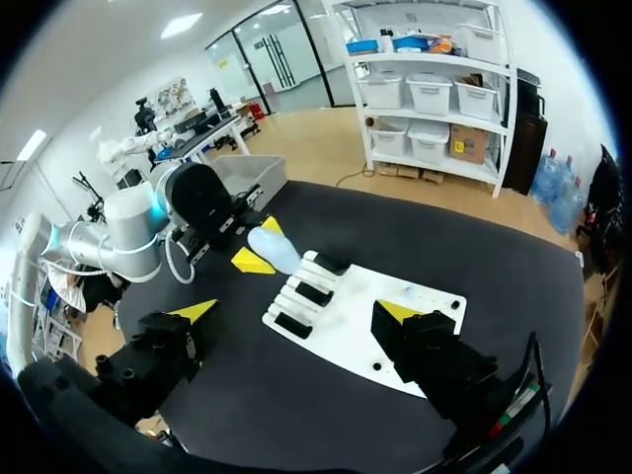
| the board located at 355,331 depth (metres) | 0.27 |
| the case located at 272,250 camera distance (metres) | 0.18 |
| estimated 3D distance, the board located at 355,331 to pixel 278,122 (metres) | 3.80 |
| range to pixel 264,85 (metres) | 3.55 |
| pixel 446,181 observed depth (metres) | 1.38 |
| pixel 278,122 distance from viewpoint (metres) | 3.41 |
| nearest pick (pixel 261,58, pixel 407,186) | pixel 407,186 |
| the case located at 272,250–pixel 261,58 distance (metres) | 4.48 |
